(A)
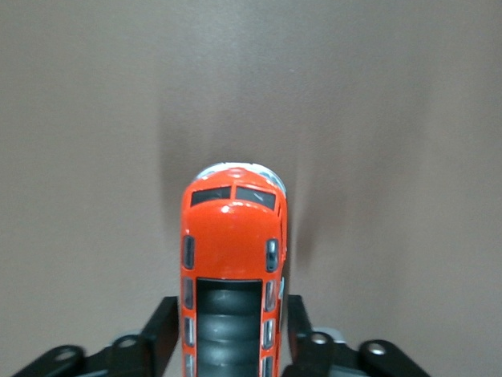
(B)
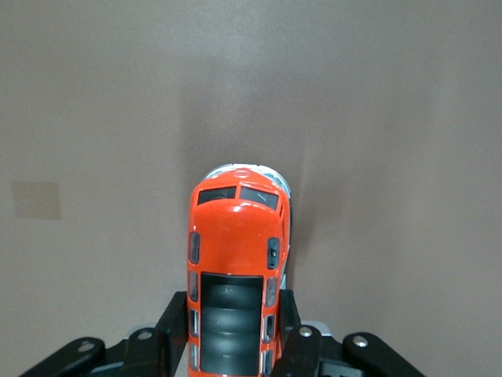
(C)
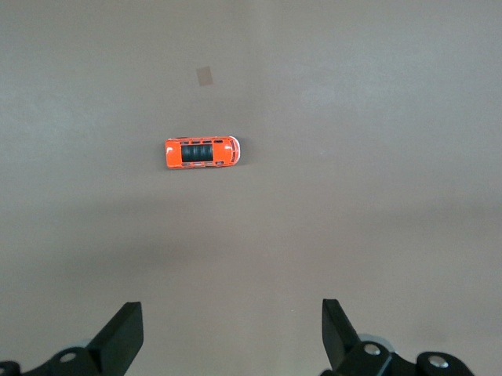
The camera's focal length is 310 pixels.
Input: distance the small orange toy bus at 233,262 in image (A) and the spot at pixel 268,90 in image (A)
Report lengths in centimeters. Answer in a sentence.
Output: The actual distance between the small orange toy bus at 233,262 in image (A) and the spot at pixel 268,90 in image (A) is close to 9.1 centimeters.
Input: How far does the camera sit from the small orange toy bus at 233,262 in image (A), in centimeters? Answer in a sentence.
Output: The estimated depth of the small orange toy bus at 233,262 in image (A) from the camera is 12.6 centimeters.
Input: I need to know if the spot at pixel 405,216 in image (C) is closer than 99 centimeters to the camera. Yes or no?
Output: Yes.
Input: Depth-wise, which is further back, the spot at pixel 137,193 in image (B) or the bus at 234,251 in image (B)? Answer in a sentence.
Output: Given the spot at pixel 137,193 in image (B) and the bus at 234,251 in image (B), the farther one from the lens is the spot at pixel 137,193 in image (B).
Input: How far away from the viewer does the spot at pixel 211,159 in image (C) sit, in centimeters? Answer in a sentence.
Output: The estimated depth of the spot at pixel 211,159 in image (C) from the camera is 49.8 centimeters.
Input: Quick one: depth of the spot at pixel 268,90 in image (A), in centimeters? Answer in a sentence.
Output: The camera is separated from the spot at pixel 268,90 in image (A) by 16.3 centimeters.
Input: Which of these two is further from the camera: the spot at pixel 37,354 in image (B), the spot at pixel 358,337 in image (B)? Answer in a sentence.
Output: Measured from the camera, the farther of the spot at pixel 37,354 in image (B) and the spot at pixel 358,337 in image (B) is the spot at pixel 37,354 in image (B).
